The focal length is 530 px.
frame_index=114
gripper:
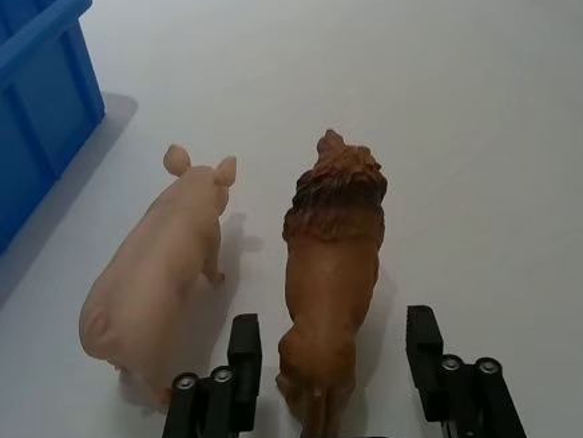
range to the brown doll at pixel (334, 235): 0.164m.
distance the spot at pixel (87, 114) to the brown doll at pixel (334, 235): 0.185m.
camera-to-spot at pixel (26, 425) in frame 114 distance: 0.186m.
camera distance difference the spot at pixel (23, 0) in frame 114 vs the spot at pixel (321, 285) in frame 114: 0.105m.
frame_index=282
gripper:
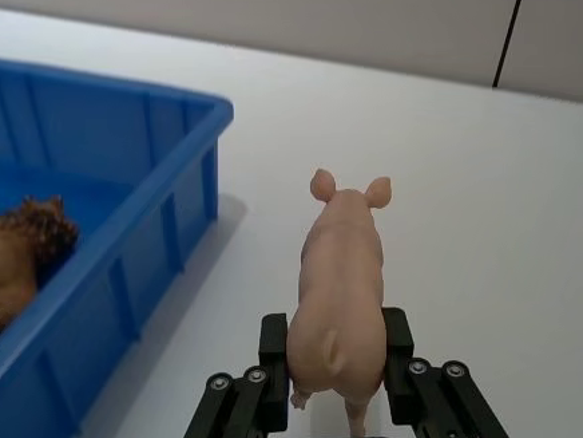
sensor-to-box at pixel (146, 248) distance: 0.238m.
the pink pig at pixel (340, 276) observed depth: 0.165m.
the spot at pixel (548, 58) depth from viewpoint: 0.482m.
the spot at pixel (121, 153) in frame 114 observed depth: 0.283m.
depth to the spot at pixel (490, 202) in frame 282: 0.353m.
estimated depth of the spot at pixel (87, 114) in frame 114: 0.287m.
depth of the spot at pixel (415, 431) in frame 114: 0.179m.
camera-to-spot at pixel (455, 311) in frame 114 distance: 0.210m.
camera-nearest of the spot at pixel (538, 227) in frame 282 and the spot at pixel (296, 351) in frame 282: The spot at pixel (296, 351) in frame 282.
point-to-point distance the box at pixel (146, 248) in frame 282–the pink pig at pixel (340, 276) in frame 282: 0.108m.
